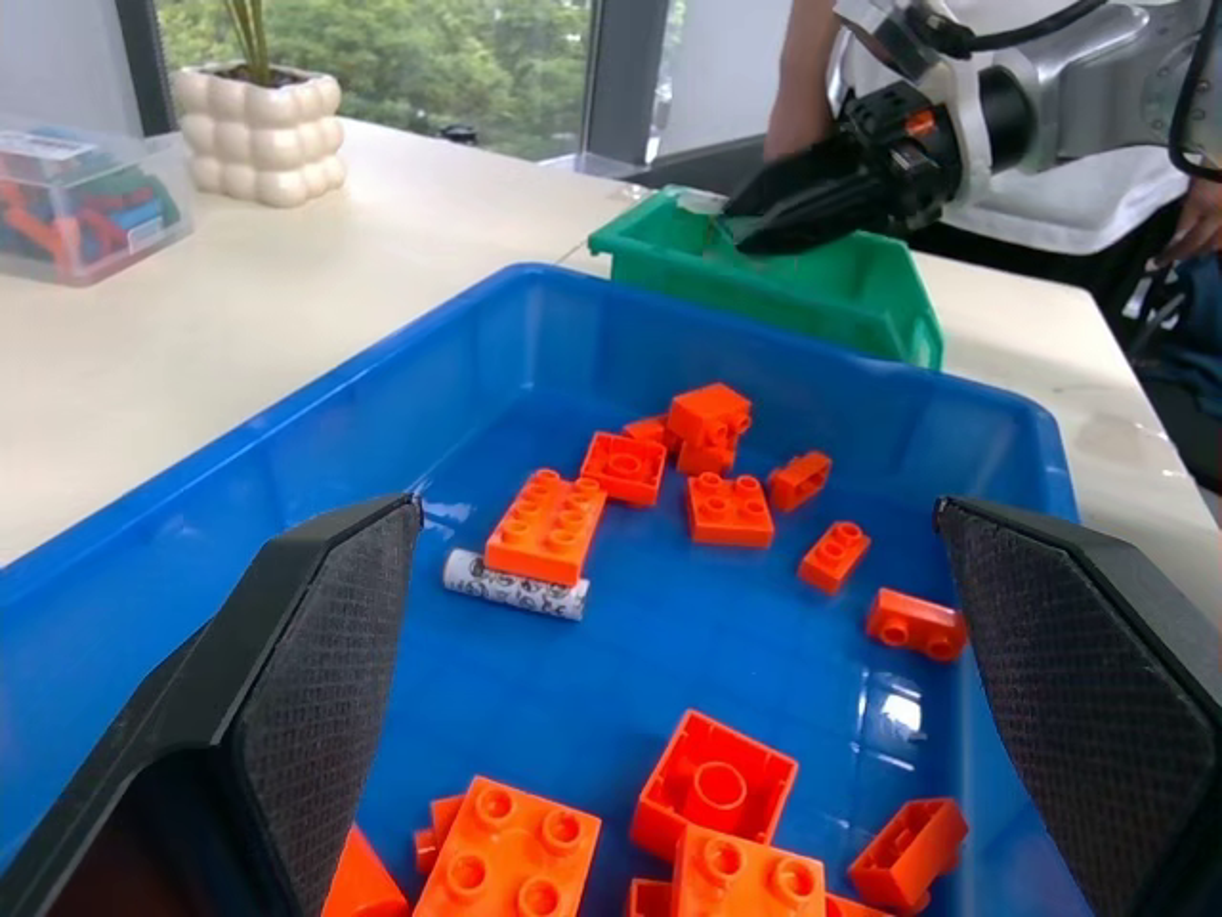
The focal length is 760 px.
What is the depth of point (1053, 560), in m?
0.076
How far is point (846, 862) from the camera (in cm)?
18.7
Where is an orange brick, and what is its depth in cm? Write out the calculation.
Pixel: (541, 539)
Edges: (509, 513), (590, 541)
Apparent size = √((590 − 509)² + (541 − 513)²) = 86 px
Physical size ≈ 2.9 cm
Distance = focal length × physical size ÷ apparent size = 760 × 2.9 ÷ 86 = 25.6 cm
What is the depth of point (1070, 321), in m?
0.587
